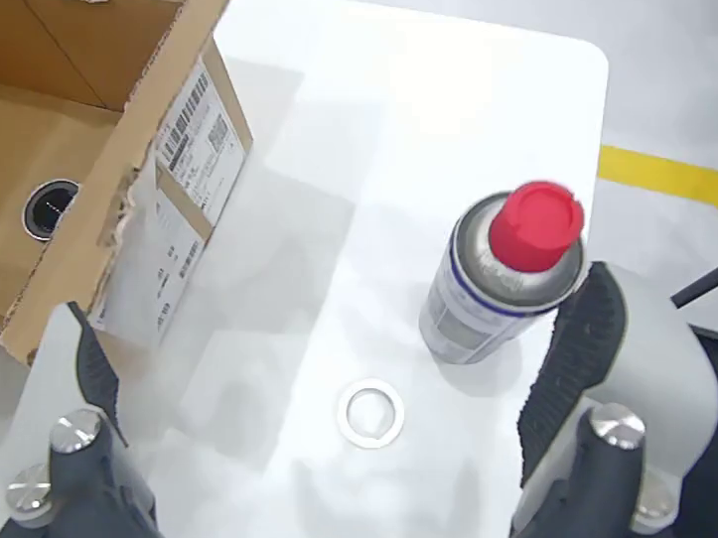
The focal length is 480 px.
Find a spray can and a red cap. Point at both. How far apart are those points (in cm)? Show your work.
Spray can: pixel (511, 261), depth ≈ 20.5 cm
Red cap: pixel (538, 221), depth ≈ 18.9 cm
Offset across the image ≈ 1.7 cm
Depth offset = 20.5 - 18.9 = 1.6 cm
Distance = √(offset across the image² + depth offset²) = √(1.7² + 1.6²) = 2.3 cm
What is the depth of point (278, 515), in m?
0.34
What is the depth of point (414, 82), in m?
0.45
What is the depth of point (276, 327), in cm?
38.1
